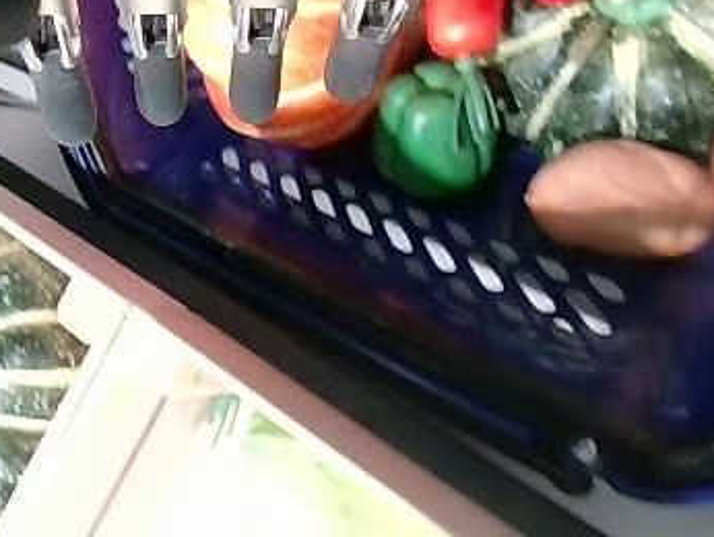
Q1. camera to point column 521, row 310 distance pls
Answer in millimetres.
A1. That's 418 mm.

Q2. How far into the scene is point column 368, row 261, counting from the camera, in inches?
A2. It's roughly 17.4 in from the lens.

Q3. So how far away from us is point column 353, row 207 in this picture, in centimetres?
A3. 44.9 cm, roughly.

